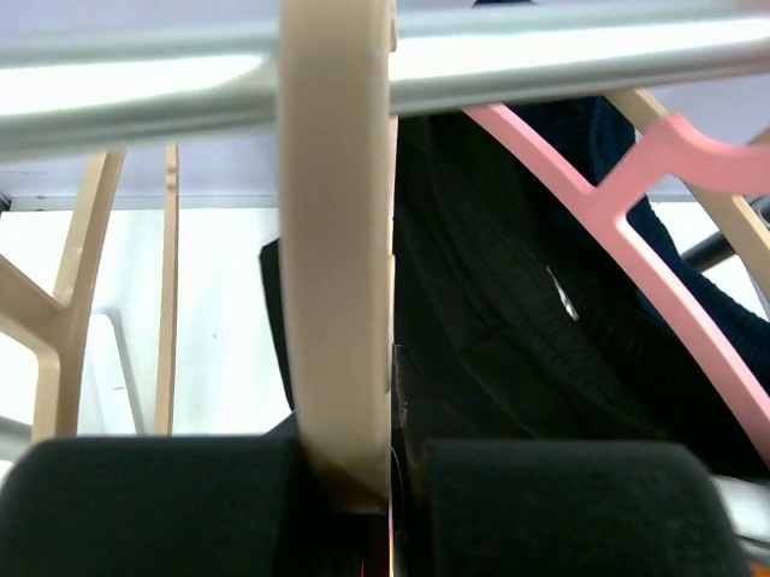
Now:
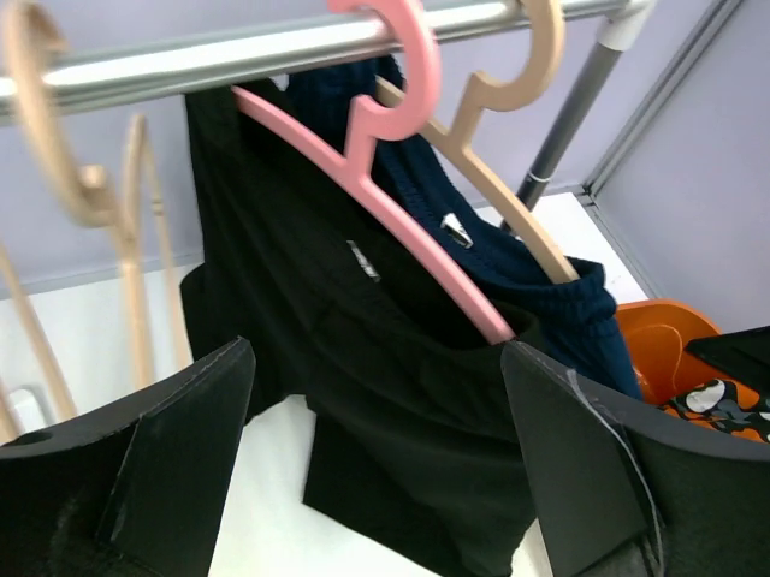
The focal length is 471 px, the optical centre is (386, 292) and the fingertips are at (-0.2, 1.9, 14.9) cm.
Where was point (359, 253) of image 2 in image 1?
[558, 285]
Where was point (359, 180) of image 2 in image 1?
[614, 220]
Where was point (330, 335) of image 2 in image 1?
[485, 361]
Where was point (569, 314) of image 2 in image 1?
out of view
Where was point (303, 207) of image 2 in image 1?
[494, 217]
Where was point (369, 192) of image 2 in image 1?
[628, 239]
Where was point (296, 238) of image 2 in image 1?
[477, 254]
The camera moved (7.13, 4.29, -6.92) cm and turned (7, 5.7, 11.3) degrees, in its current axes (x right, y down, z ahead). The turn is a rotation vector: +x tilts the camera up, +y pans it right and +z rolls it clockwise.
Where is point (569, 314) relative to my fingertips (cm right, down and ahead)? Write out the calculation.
Match in image 1: out of view, so can't triangulate
Depth: about 28.3 cm
Right of the camera = (x - centre x) * depth / focal length = (569 - 386) * 28.3 / 471 = 11.0 cm
Down from the camera = (y - centre y) * depth / focal length = (314 - 292) * 28.3 / 471 = 1.3 cm
Offset = (right, down, depth) - fingertips = (11.0, 1.3, 28.3) - (-0.2, 1.9, 14.9) = (11.2, -0.6, 13.4) cm
If I closed now, would that point be between the fingertips? no
